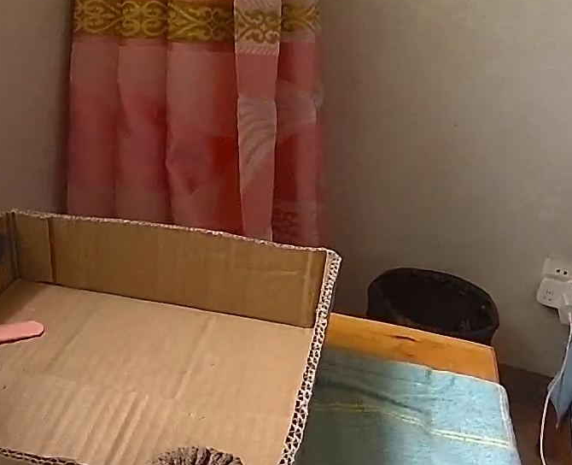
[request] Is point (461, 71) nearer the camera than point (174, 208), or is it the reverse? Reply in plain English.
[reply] It's point (174, 208).
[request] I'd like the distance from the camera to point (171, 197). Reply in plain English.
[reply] Around 88.3 cm.
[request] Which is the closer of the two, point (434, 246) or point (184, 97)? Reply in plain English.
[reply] Point (184, 97) is closer to the camera.
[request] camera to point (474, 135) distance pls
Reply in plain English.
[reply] Roughly 118.4 cm from the viewpoint.
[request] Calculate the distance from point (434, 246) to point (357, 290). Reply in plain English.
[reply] Around 18.8 cm, point to point.
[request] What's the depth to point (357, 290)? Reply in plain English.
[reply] Its depth is about 133.0 cm.
